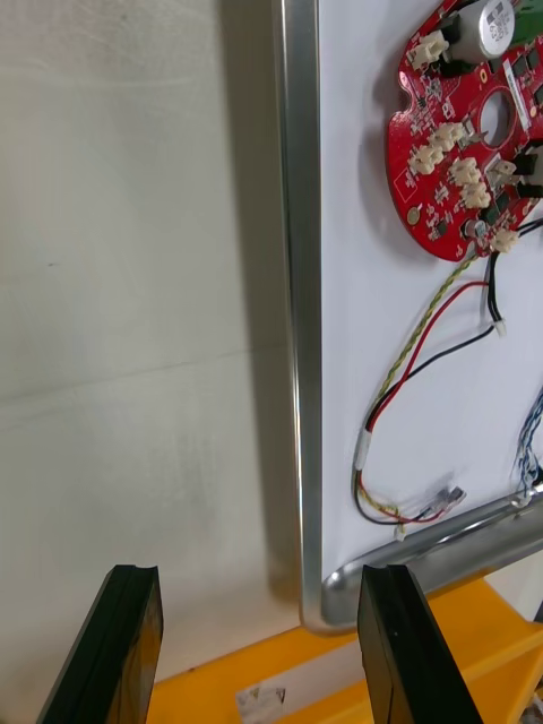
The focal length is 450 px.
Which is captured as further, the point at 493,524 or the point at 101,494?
the point at 493,524

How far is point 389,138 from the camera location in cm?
14.5

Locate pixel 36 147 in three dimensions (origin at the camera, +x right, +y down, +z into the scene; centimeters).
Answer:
(-6.4, -6.0, 12.5)

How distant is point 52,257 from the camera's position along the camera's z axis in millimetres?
139

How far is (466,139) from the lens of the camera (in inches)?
6.15

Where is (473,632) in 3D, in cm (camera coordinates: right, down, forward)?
(13.2, 17.0, 27.6)

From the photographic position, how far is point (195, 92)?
0.134 m

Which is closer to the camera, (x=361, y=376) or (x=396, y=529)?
(x=361, y=376)

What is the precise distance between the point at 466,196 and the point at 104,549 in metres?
0.210

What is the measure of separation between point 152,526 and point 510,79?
9.04 inches

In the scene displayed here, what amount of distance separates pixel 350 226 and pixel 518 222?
72mm

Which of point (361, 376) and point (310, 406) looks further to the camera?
point (361, 376)

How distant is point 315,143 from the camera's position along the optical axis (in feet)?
0.434

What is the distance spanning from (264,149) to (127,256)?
0.058 meters

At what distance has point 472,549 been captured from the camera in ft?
0.920

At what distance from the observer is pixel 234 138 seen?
144 millimetres

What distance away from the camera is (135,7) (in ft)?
0.389

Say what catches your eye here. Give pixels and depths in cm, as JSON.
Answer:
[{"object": "tray", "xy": [300, 338], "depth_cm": 16.0}, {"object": "board", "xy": [436, 157], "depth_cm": 14.6}]
